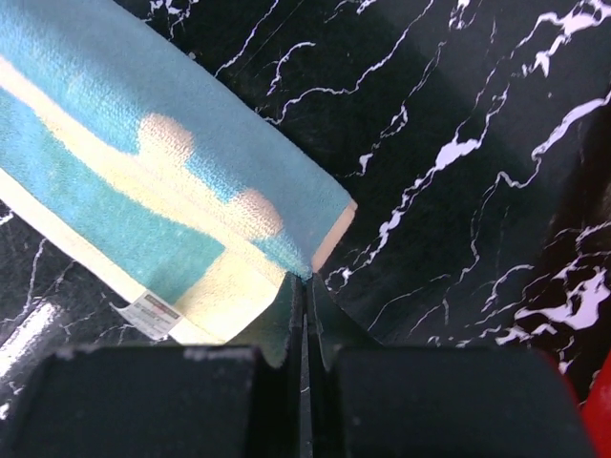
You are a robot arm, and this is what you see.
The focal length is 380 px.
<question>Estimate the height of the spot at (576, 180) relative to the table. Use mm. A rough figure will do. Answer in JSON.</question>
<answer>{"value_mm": 0}</answer>
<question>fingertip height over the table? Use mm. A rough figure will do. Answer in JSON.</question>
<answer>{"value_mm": 90}</answer>
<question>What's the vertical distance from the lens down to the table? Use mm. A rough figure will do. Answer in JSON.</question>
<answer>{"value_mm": 234}</answer>
